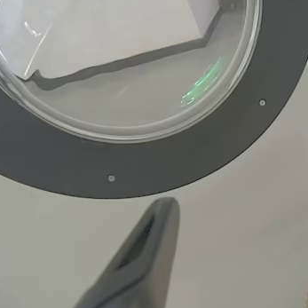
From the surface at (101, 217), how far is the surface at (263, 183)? 351 millimetres.
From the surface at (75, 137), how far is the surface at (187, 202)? 452 millimetres.
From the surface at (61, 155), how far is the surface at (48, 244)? 518 millimetres.
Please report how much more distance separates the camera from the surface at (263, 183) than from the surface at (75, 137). 360 millimetres.
